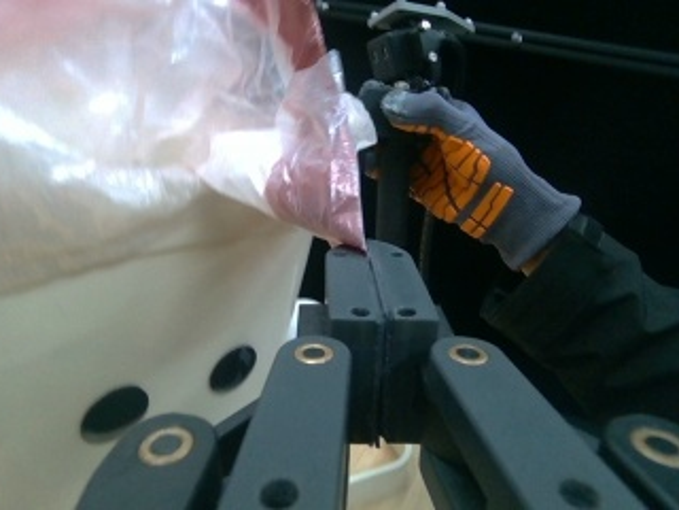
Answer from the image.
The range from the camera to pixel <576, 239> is 32.1 centimetres.
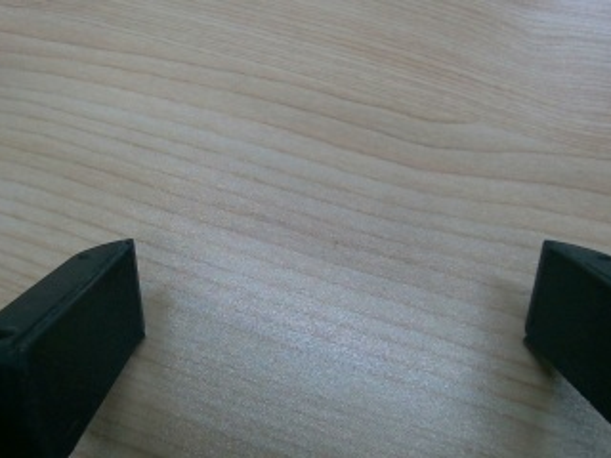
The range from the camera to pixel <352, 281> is 10.5 centimetres.
